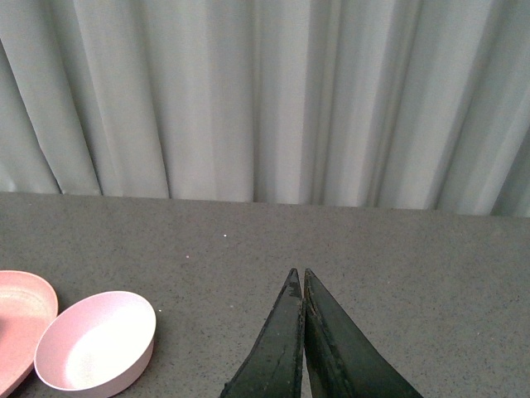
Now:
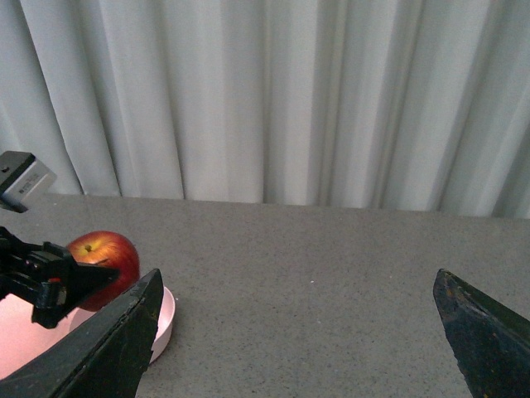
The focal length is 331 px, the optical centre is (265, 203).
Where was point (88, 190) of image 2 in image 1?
[66, 189]
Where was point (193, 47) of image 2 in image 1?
[175, 35]
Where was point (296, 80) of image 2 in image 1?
[288, 71]
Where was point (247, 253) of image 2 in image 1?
[236, 257]
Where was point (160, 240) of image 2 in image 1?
[142, 243]
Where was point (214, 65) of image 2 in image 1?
[198, 55]
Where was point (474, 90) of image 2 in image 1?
[476, 83]
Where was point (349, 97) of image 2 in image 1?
[344, 89]
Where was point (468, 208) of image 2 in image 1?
[467, 206]
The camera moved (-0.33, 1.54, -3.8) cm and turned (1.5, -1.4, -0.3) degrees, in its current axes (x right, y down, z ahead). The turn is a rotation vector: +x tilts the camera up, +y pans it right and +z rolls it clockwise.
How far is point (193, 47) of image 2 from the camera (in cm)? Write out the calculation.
In image 1: (175, 35)
Lens distortion: small
With the camera's turn undone = (175, 35) rotated by (-1.5, 1.4, 0.3) degrees = (186, 46)
Parallax in x = 186 - 193 = -7 px, too small to triangulate
Depth: about 57.4 cm
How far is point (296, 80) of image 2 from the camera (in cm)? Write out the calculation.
In image 1: (288, 71)
Lens distortion: small
With the camera's turn undone = (288, 71) rotated by (-1.5, 1.4, 0.3) degrees = (297, 81)
Parallax in x = 297 - 296 = 1 px, too small to triangulate
Depth: about 59.9 cm
